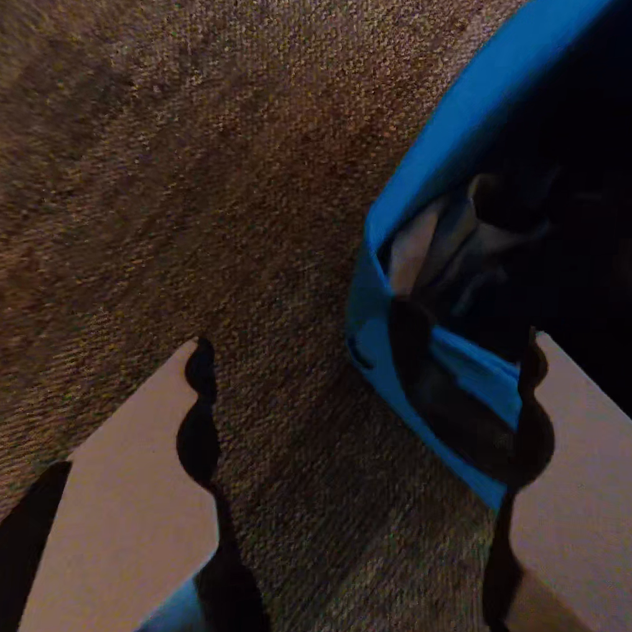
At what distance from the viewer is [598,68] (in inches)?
19.19

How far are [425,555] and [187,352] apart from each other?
467mm

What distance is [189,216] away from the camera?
1.938 ft

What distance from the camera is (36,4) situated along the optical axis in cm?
65.5

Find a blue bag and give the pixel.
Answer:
(512, 120)

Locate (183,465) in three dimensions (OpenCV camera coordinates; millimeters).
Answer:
(-22, 27, 86)

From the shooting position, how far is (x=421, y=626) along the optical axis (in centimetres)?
47.4

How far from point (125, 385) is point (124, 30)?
407 millimetres

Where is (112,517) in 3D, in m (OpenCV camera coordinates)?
(-0.031, 0.031, 0.076)

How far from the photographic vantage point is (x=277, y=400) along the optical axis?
538mm

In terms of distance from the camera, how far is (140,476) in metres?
0.084

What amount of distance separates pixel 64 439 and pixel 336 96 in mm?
485

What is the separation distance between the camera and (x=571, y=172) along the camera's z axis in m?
0.513

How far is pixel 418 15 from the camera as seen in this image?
64.8 centimetres
